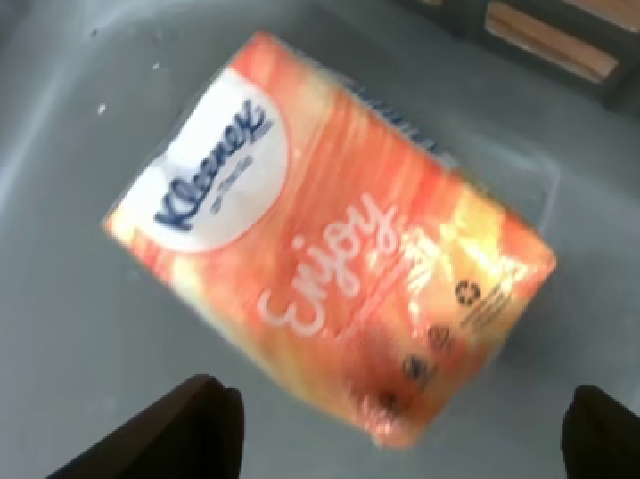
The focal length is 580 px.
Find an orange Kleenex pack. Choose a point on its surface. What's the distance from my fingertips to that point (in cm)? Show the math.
Where the fingertips would meet: pixel (390, 409), depth ≈ 9.5 cm
Orange Kleenex pack: pixel (341, 253), depth ≈ 10.7 cm
Forward = object depth − fingertip depth = 10.7 − 9.5 = 1.2 cm
Right of the fingertips ≈ -0.9 cm
Down from the fingertips ≈ -2.5 cm
Straight-line distance = √(forward² + right² + down²) = √(1.2² + (-0.9)² + (-2.5)²) = 2.9 cm
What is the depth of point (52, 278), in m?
0.144
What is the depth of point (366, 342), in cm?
10.7
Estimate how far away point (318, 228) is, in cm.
10.8
